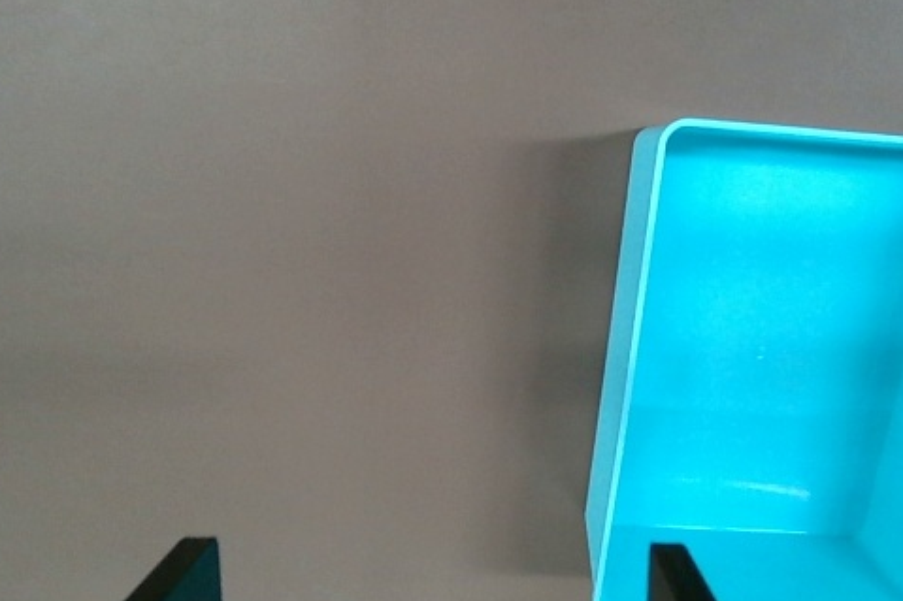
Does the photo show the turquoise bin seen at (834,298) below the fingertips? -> No.
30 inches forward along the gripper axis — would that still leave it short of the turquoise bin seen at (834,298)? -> no
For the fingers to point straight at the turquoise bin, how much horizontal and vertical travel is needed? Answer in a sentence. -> Lining up the fingers on the turquoise bin means moving them 10.2 inches right and 0.6 inches up.
